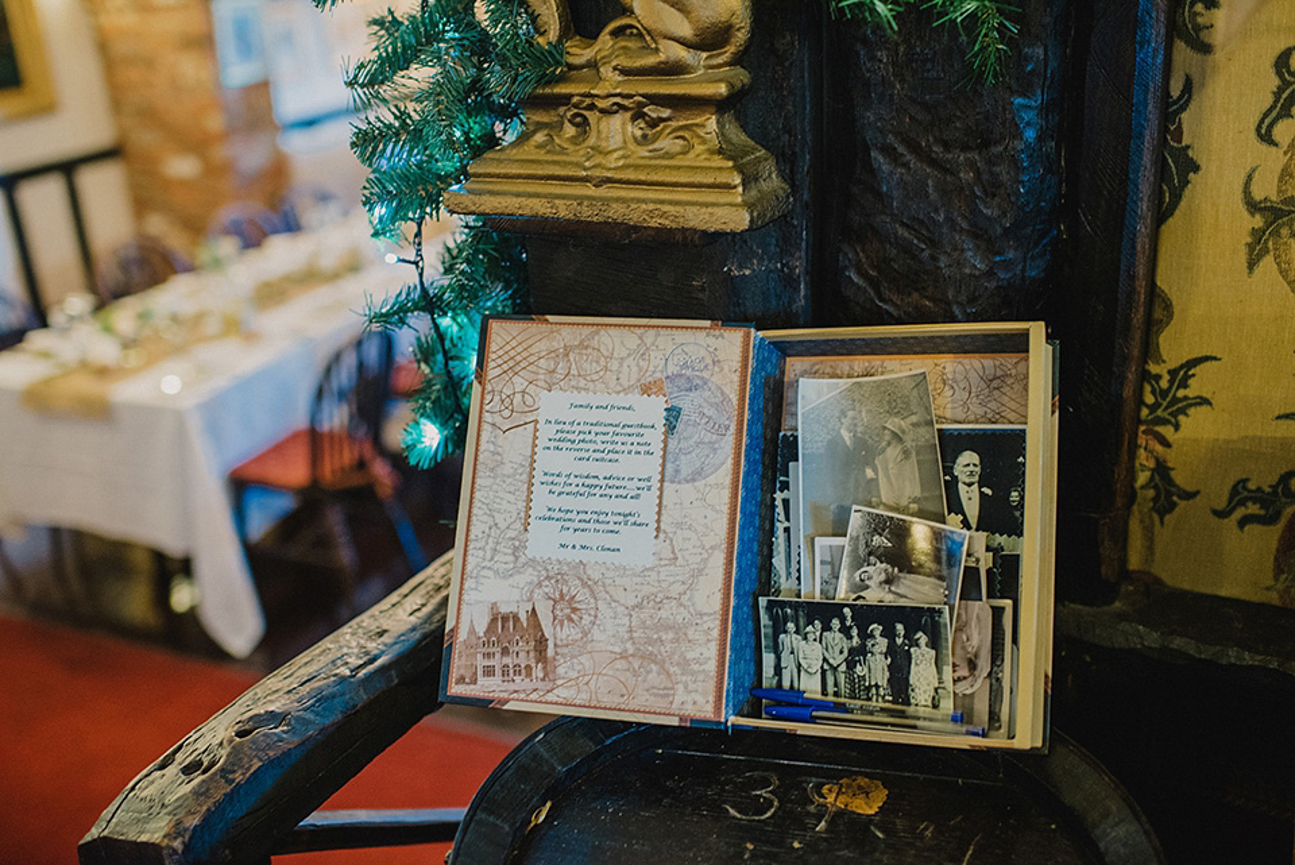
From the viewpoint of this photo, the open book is 101.0 centimeters away.
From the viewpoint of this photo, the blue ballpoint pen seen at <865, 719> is 101.2 centimeters away.
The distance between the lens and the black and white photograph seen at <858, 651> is 102.0 centimeters.
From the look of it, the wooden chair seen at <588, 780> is 106.0 centimeters from the camera.
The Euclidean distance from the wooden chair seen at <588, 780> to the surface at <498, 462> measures 21.8 centimeters.
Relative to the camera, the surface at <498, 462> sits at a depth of 106.0 centimeters.
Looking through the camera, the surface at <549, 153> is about 103.1 centimeters away.
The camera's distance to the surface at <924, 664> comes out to 100.7 centimeters.
